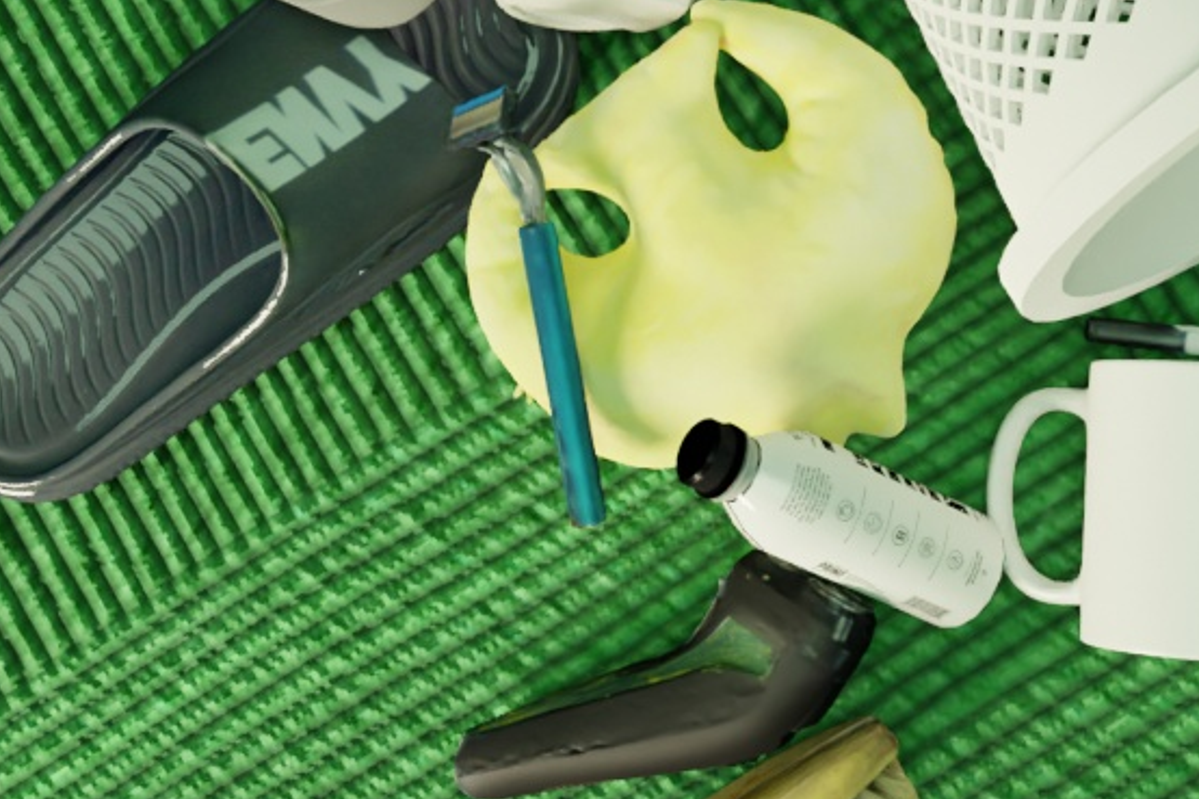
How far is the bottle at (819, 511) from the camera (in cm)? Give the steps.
Opposite edges: (681, 442), (997, 587)
Real size across the view: about 11.2 cm
Apparent size = sqrt((997 - 681)^2 + (587 - 442)^2) = 348 px
Focal length: about 1990 px
Depth = focal length * real size / apparent size = 1990 * 11.2 / 348 = 64.0 cm
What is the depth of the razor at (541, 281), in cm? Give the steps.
Opposite edges: (475, 97), (605, 517)
Real size across the view: about 14.2 cm
Apparent size = sqrt((605 - 475)^2 + (517 - 97)^2) = 440 px
Depth = focal length * real size / apparent size = 1990 * 14.2 / 440 = 64.2 cm
